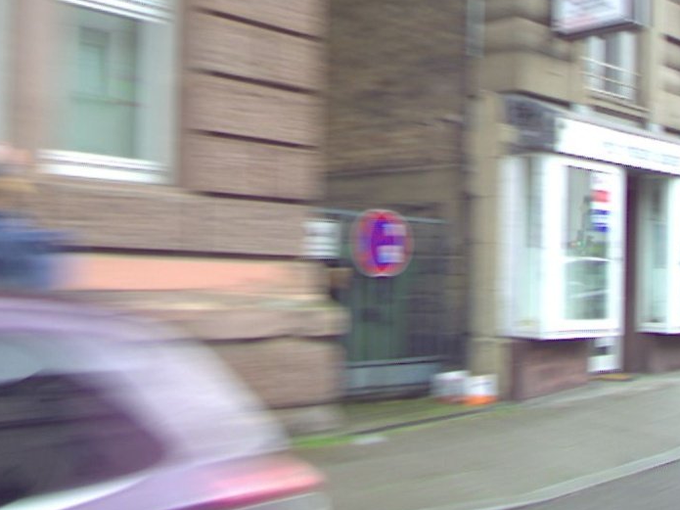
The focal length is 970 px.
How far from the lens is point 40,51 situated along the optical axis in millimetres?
5622

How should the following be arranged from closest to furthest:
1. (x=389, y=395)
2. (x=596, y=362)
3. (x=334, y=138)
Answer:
1. (x=389, y=395)
2. (x=596, y=362)
3. (x=334, y=138)

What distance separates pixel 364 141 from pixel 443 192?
1.28 metres

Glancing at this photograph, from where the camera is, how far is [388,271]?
356 inches

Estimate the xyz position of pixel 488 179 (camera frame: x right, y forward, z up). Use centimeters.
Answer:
(140, 951, 69)

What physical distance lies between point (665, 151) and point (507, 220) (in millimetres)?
2316

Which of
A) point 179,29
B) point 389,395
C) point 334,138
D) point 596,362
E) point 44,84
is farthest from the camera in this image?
point 334,138

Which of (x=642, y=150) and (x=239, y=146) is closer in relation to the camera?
(x=239, y=146)

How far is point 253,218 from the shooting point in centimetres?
678

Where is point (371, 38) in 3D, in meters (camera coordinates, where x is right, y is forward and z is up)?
(0.32, 10.84, 2.31)

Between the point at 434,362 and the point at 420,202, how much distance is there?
163cm

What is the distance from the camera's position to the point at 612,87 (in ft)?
36.3

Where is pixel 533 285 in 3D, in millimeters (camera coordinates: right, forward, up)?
(1836, 9600, -276)

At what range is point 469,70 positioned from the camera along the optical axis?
391 inches

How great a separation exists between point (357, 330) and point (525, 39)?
3135 millimetres

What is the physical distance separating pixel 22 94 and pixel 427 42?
5.61 m

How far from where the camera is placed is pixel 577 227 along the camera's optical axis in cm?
1026

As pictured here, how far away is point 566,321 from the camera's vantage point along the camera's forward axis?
365 inches

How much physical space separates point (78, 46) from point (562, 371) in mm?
5644

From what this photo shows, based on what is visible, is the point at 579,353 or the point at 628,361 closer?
the point at 579,353

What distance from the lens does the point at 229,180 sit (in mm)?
6629

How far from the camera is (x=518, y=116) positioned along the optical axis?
9.51 m

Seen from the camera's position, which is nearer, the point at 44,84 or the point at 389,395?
the point at 44,84
